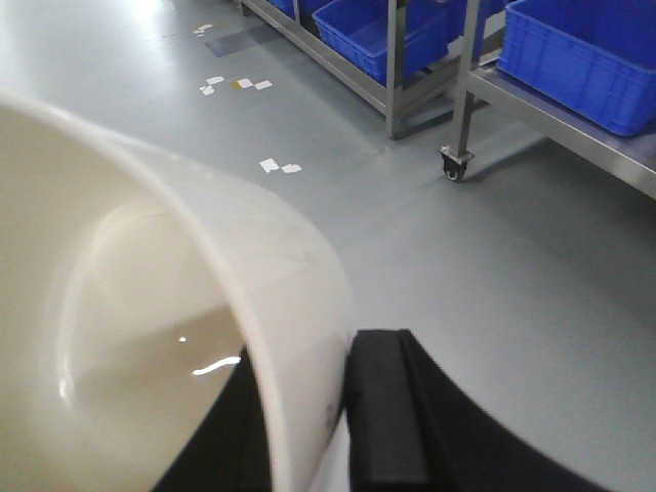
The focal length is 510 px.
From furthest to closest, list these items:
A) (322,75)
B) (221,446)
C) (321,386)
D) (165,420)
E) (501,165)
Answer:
(322,75)
(501,165)
(165,420)
(321,386)
(221,446)

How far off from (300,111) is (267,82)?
269mm

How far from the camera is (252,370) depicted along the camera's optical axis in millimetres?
92

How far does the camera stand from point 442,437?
0.258 ft

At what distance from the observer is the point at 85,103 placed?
2143mm

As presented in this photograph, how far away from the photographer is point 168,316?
0.587 feet

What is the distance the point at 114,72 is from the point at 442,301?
182.2 centimetres

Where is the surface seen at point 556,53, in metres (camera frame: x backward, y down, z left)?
(-1.152, -0.395, -0.520)

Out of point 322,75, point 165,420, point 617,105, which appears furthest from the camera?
point 322,75

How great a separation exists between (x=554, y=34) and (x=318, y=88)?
107.7 centimetres

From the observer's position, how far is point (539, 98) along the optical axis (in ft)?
4.077

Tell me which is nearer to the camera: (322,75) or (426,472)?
(426,472)

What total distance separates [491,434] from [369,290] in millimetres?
1292

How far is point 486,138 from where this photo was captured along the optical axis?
67.56 inches

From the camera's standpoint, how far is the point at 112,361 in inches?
6.89

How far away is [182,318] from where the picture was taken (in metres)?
0.180

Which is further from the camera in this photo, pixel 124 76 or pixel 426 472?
pixel 124 76

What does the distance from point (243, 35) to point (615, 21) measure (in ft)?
5.495

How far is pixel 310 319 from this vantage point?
0.362 ft

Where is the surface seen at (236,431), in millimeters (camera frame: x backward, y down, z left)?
(-82, 33, 14)

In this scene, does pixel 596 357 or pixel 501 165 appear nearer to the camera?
pixel 596 357

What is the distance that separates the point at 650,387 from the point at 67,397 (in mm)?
1254

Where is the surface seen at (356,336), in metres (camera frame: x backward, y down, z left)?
(-0.121, 0.026, -0.007)
